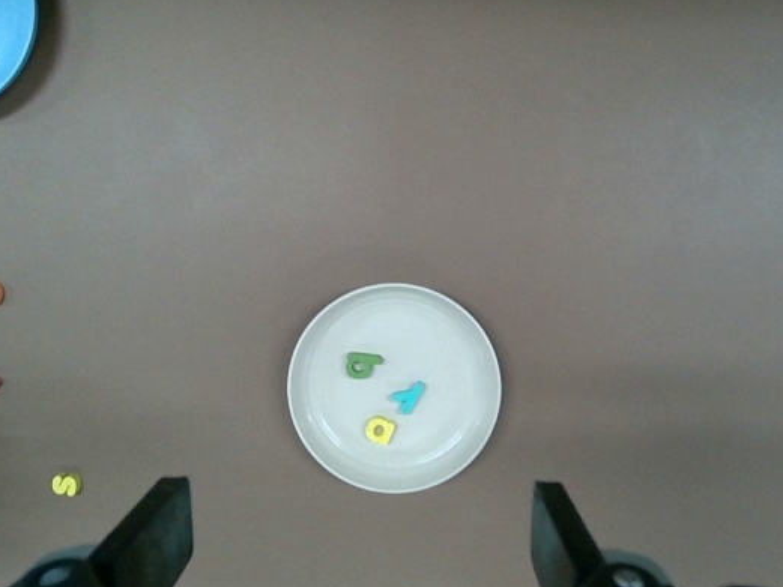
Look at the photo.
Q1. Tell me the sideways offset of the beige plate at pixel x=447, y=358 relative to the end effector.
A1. right: 0.054 m

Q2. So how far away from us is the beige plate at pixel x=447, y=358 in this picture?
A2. 0.554 m

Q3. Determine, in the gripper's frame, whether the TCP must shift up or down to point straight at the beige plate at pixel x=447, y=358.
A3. down

